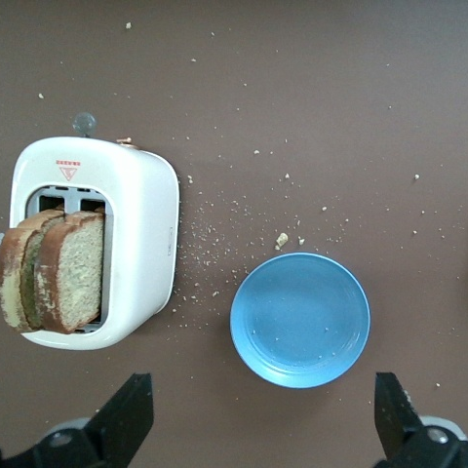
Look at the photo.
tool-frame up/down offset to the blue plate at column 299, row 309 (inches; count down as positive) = 3.0
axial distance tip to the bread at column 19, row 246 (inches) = 6.1
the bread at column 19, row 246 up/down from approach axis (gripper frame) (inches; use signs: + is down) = -1.6
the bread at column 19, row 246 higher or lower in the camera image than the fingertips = higher
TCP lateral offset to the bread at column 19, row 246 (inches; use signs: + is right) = -8.5
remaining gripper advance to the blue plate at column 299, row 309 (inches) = 15.1
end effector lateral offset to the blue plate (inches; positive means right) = 1.0
